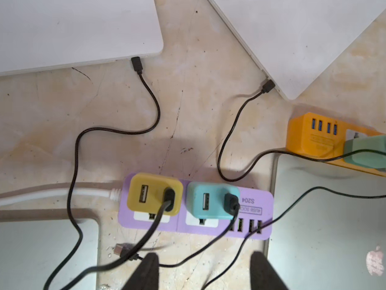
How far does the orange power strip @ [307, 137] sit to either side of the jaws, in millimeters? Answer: right: 125 mm
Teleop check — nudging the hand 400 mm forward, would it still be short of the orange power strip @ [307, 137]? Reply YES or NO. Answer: NO
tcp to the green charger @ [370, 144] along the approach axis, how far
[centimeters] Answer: approx. 13.8 cm
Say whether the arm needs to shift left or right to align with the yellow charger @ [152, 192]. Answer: left
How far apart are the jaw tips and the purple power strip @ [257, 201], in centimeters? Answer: approx. 14.1 cm
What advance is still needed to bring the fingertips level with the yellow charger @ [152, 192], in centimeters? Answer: approx. 6.3 cm
